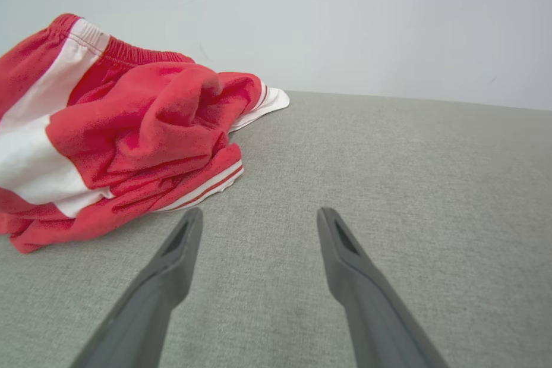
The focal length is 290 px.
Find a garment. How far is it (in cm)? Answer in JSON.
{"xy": [111, 131], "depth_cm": 17.7}
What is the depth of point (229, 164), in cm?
22.6
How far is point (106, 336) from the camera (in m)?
0.06
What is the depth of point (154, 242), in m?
0.20
